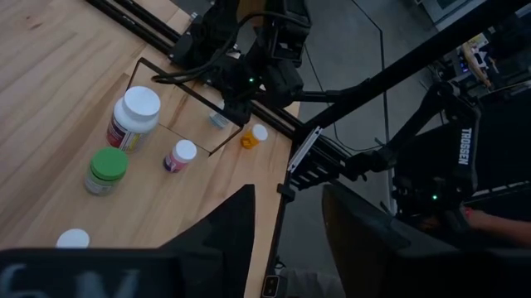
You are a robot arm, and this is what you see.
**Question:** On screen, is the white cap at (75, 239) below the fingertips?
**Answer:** Yes.

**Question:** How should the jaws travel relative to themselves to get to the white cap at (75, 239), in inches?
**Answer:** 10.1 inches to the left, 6.5 inches down, 7.2 inches forward.

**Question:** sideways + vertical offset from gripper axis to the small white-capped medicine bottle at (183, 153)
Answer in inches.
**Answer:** 6.2 inches to the left, 4.2 inches down.

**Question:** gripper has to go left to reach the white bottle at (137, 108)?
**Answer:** Yes.

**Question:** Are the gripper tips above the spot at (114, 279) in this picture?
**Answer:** Yes.

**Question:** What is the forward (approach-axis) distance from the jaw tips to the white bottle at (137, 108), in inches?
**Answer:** 11.5 inches.

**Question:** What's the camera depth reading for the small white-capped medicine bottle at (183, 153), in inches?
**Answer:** 18.5 inches.

